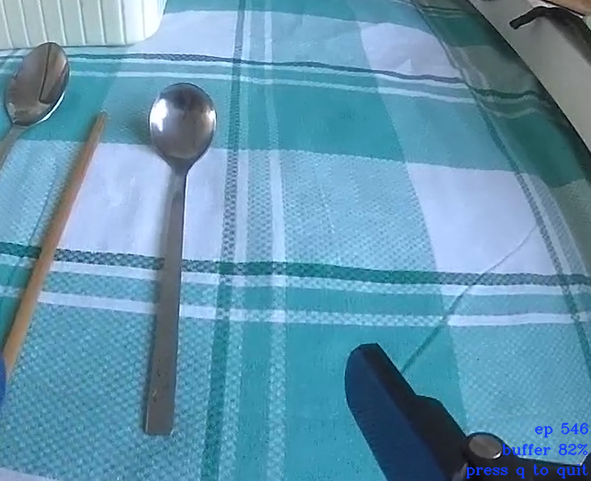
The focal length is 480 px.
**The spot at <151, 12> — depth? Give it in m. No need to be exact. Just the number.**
0.31

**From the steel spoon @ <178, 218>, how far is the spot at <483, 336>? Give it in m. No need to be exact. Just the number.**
0.15

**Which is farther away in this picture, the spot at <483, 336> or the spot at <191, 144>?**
spot at <191, 144>

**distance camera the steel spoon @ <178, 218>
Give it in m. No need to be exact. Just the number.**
0.21

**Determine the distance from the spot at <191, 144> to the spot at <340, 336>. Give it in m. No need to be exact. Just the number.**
0.12

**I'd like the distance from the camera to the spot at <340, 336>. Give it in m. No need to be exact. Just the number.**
0.19

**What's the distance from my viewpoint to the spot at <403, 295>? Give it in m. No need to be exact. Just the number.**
0.21

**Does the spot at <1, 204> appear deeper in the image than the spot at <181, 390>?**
yes

